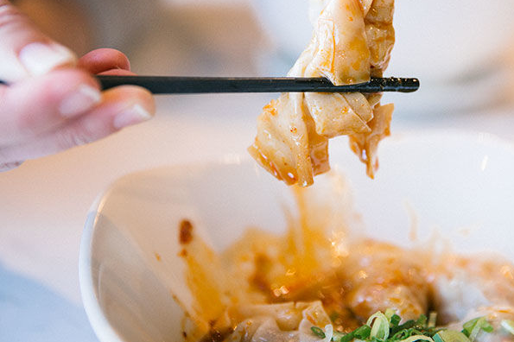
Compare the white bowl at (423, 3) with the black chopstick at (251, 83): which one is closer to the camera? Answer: black chopstick
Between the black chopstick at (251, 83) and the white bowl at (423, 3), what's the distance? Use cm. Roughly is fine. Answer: 20
